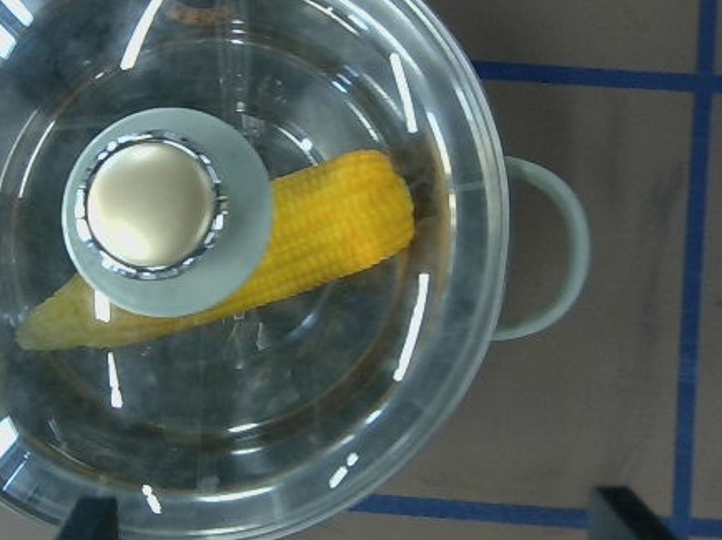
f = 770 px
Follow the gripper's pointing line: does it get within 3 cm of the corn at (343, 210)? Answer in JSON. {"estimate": false}
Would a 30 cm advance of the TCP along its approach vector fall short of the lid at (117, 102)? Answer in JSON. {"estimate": false}
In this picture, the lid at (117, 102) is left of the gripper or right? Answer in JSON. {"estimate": "left"}
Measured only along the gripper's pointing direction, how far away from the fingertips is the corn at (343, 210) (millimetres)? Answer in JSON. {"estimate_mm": 169}
